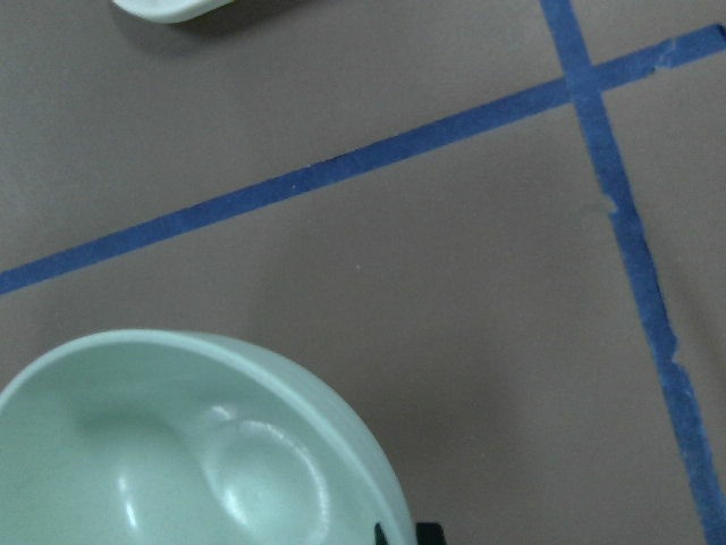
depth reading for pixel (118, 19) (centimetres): 22
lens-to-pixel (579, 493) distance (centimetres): 19
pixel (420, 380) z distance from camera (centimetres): 20
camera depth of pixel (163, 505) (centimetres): 19
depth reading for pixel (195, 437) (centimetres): 19
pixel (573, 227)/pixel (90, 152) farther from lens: pixel (90, 152)
